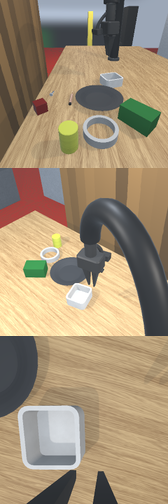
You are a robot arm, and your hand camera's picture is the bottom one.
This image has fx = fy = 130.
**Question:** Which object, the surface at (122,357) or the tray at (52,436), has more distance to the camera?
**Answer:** The tray at (52,436).

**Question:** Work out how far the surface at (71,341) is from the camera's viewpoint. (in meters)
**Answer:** Depth: 0.214 meters.

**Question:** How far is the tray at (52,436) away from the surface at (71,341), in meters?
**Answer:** About 0.153 meters apart.

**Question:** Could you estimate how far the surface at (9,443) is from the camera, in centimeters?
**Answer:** I'd say 25.3 centimeters.

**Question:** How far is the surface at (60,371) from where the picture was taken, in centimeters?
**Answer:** 22.2 centimeters or so.

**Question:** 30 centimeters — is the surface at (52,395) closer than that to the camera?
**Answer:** Yes

